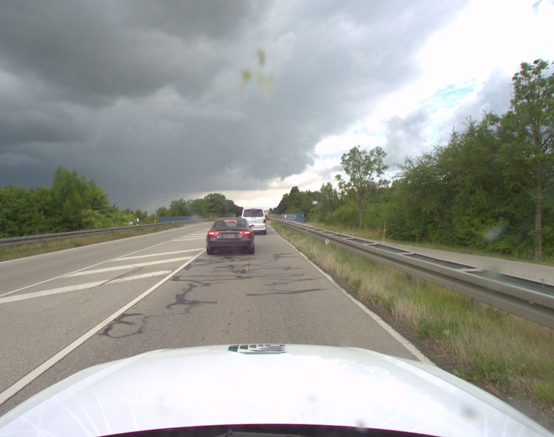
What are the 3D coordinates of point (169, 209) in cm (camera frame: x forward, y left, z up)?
(7073, 2252, 194)

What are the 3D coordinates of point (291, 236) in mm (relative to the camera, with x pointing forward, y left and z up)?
(19230, -679, -967)

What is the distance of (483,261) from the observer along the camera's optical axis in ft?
34.8

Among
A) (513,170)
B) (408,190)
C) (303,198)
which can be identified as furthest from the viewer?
(303,198)

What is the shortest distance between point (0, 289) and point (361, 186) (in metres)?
23.0

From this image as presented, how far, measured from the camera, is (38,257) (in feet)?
43.2

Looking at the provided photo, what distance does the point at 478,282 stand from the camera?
13.6ft

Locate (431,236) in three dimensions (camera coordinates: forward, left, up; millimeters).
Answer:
(16335, -6834, -803)

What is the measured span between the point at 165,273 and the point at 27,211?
1789cm

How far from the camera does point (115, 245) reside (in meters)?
17.6

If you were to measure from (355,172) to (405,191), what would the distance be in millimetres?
8989

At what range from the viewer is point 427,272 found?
546 centimetres

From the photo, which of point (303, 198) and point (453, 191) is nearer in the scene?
point (453, 191)

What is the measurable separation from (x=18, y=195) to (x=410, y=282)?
24872 mm

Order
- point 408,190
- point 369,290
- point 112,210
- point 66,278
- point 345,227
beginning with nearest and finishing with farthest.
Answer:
point 369,290, point 66,278, point 408,190, point 345,227, point 112,210

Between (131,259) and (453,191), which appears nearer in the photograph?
(131,259)

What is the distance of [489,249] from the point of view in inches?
521

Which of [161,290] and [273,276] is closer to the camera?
[161,290]

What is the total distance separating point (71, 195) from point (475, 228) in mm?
24063

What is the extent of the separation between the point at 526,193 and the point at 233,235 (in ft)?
32.4

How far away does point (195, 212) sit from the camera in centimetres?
7248

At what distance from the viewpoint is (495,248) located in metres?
13.1

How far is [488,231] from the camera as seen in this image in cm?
1345
